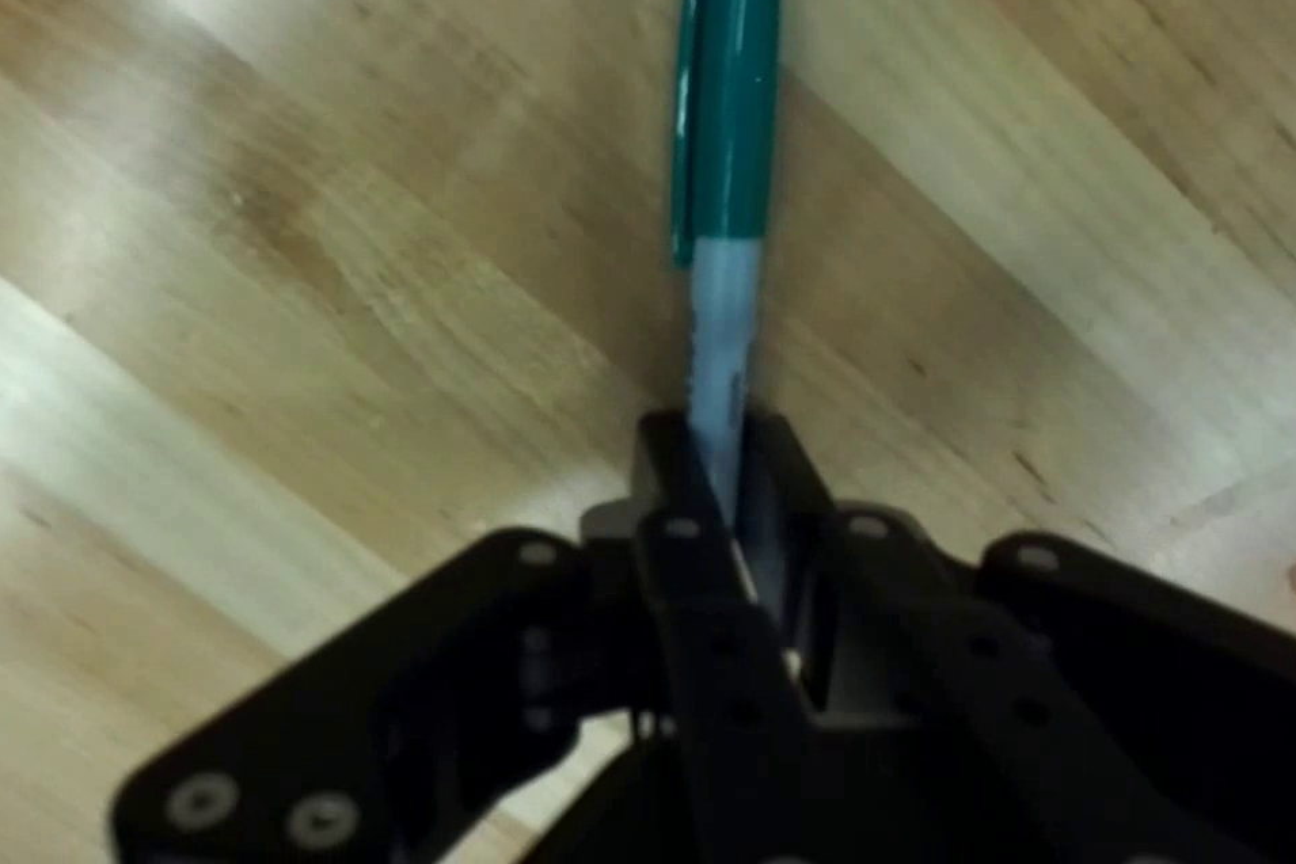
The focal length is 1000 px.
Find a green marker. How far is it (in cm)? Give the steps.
Pixel: (730, 21)
Opposite edges: (672, 201), (765, 207)
Span in pixels = √((765 − 672)² + (207 − 201)²) = 93 px
Real span ≈ 1.5 cm
Distance from the camera = focal length × real span / span in pixels = 1000 × 1.5 / 93 = 16.1 cm
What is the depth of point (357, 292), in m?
0.17
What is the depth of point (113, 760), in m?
0.19
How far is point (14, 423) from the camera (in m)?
0.18
